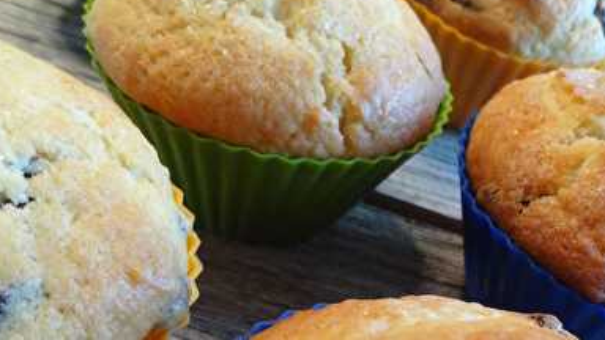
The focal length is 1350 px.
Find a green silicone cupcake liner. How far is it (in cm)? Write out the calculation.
Position in the image: (262, 177)
Edges: (114, 98), (369, 189)
Apparent size = √((369 − 114)² + (189 − 98)²) = 271 px
Real size ≈ 5.5 cm
Distance from the camera = focal length × real size / apparent size = 1350 × 5.5 / 271 = 27.4 cm
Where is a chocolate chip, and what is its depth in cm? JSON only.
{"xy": [3, 307], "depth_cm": 20.3}
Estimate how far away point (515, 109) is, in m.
0.274
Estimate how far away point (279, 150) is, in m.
0.261
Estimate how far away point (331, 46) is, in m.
0.266
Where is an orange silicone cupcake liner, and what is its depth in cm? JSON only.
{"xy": [470, 54], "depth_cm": 32.0}
